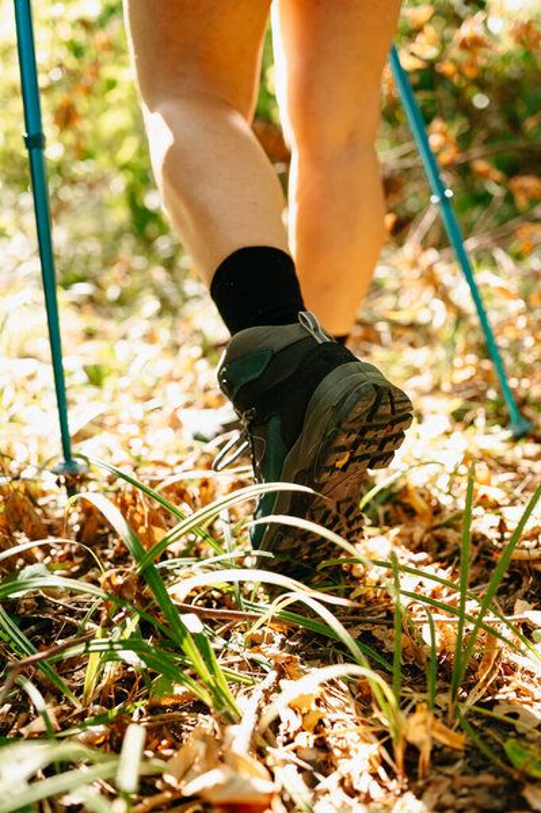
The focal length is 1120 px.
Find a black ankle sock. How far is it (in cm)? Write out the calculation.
Pixel: (256, 289)
Opposite edges: (210, 292), (298, 286)
Apparent span = sqrt((298 - 210)^2 + (292 - 286)^2) = 88 px
True span: about 8.5 cm
Depth = focal length * true span / apparent span = 1120 * 8.5 / 88 = 108.2 cm
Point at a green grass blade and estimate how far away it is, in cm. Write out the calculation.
Pixel: (463, 590)
Opposite edges: (449, 720), (473, 462)
Apparent span = sqrt((473 - 449)^2 + (720 - 462)^2) = 259 px
True span: about 21.1 cm
Depth = focal length * true span / apparent span = 1120 * 21.1 / 259 = 91.2 cm
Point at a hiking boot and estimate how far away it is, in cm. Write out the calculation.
Pixel: (309, 428)
Opposite edges: (298, 315), (326, 553)
Apparent span = sqrt((326 - 298)^2 + (553 - 315)^2) = 240 px
True span: about 22.6 cm
Depth = focal length * true span / apparent span = 1120 * 22.6 / 240 = 105.5 cm
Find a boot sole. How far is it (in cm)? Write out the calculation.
Pixel: (336, 460)
Opposite edges: (285, 568), (377, 370)
Apparent span = sqrt((377 - 285)^2 + (568 - 370)^2) = 218 px
True span: about 20.1 cm
Depth = focal length * true span / apparent span = 1120 * 20.1 / 218 = 103.3 cm
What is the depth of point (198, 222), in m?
1.08
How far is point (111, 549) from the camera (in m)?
1.23
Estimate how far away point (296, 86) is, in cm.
127.5
